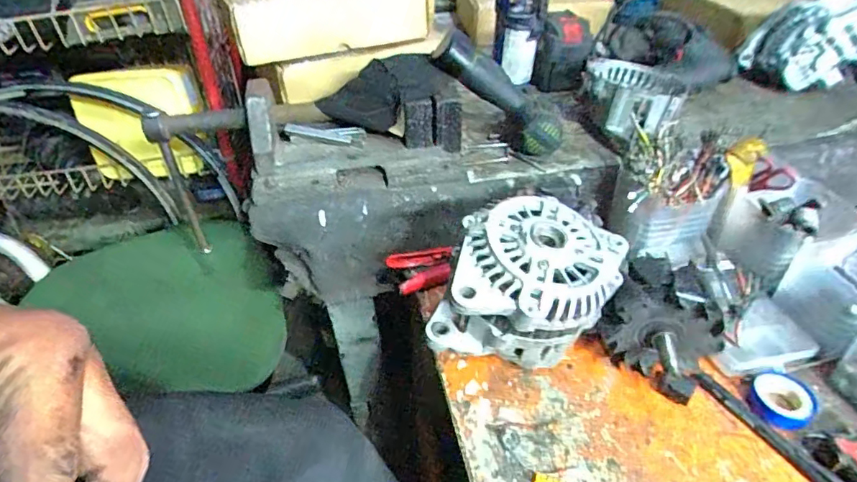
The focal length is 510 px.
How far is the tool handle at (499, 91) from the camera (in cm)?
64.5
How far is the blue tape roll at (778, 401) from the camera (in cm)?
45.5
